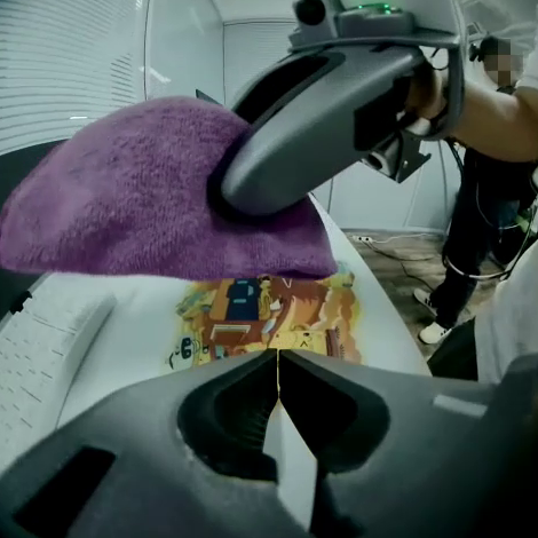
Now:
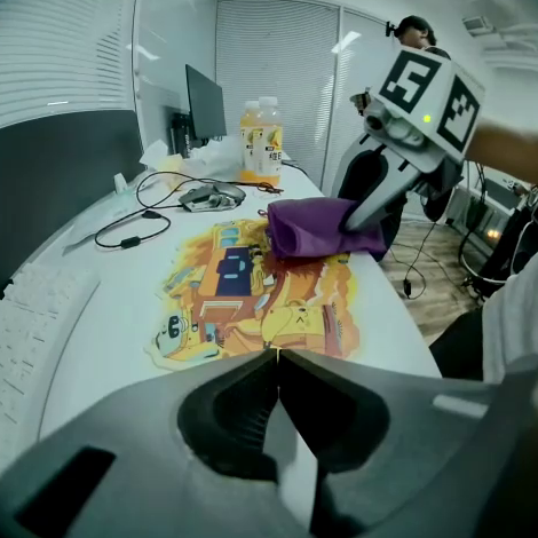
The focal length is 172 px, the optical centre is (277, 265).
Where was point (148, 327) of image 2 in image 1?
[162, 348]
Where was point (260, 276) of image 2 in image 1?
[267, 301]
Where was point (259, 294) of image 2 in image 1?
[266, 319]
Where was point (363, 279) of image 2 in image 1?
[366, 304]
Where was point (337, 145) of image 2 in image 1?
hidden
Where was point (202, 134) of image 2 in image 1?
hidden
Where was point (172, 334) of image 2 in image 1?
[184, 355]
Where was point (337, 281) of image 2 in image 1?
[340, 305]
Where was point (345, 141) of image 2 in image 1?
hidden
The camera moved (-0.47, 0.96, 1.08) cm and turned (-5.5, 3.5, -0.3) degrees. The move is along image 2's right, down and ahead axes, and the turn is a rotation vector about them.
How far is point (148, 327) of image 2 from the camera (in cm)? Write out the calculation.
Match in image 1: (162, 348)
Lens distortion: too large to triangulate
Depth by eye ~ 12.0 cm
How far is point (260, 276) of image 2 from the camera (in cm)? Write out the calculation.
Match in image 1: (267, 301)
Lens distortion: small
Corrected for the turn = (267, 301) rotated by (5.5, -3.5, 0.3) degrees = (256, 284)
Disparity in y = 284 - 276 = 8 px, too small to triangulate
Depth by eye ~ 16.9 cm
